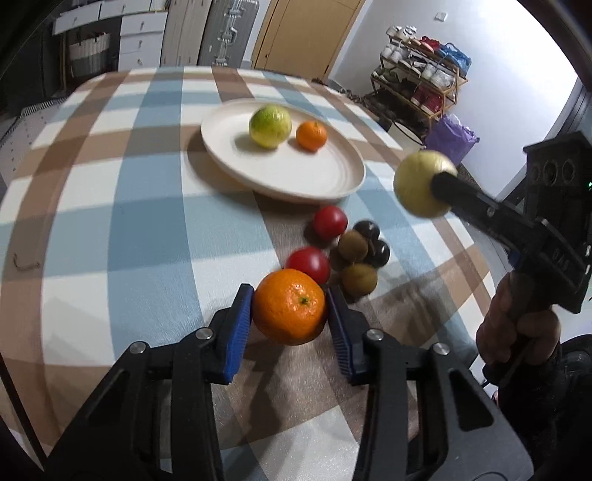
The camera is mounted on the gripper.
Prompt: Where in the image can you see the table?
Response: 111,229

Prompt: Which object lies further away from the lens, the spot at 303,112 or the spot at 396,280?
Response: spot at 303,112

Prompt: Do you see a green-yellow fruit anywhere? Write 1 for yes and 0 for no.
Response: 1

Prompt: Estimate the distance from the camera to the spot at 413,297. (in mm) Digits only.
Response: 251

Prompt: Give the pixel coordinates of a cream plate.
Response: 315,181

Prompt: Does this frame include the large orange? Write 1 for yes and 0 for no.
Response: 1

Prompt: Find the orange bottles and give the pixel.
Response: Not in this picture.

